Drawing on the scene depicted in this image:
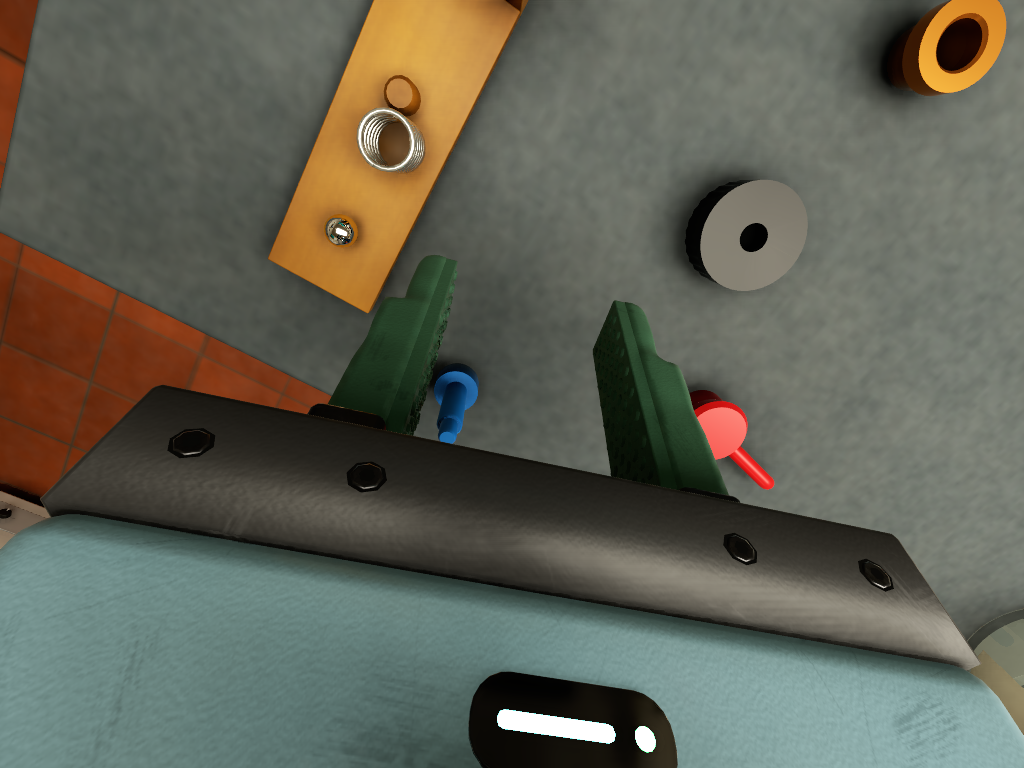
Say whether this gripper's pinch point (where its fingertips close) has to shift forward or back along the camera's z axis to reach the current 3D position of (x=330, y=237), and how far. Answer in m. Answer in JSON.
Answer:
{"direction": "forward", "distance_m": 0.055}

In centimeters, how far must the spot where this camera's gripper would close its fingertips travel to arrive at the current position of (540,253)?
8.9

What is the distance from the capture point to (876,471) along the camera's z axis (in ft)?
0.931

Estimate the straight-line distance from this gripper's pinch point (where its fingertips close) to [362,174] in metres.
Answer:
0.112

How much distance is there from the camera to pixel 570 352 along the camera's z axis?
0.250 m

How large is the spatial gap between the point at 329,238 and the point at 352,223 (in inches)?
0.46

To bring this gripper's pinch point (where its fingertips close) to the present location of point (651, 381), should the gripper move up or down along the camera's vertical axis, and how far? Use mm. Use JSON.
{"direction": "down", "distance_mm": 23}

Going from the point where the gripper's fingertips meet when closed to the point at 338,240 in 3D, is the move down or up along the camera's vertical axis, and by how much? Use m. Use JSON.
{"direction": "up", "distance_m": 0.038}

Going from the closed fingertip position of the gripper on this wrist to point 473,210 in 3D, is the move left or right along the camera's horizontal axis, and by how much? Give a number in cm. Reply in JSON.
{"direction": "left", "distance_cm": 2.3}

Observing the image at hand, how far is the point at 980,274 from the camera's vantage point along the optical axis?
9.46 inches

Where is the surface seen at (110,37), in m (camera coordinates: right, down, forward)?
(-0.161, -0.139, 0.193)

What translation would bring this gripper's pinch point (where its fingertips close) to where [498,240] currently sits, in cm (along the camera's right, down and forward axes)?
(-1.2, -4.4, 7.6)

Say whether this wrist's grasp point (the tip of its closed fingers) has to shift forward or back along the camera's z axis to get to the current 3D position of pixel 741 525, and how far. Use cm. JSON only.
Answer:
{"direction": "back", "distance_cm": 8.2}

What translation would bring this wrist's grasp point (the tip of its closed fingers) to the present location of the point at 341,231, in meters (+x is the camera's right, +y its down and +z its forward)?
(-0.078, -0.041, 0.054)

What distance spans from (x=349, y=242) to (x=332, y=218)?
0.45 inches

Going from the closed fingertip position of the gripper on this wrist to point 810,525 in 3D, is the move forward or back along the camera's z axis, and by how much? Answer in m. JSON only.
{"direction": "back", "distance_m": 0.079}

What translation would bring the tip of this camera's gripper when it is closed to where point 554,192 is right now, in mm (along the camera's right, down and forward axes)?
(14, -64, 69)

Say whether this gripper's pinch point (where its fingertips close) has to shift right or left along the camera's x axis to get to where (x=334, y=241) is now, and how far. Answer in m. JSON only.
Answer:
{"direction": "left", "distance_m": 0.082}

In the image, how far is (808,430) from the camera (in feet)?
0.892

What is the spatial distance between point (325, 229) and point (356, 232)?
0.013 meters
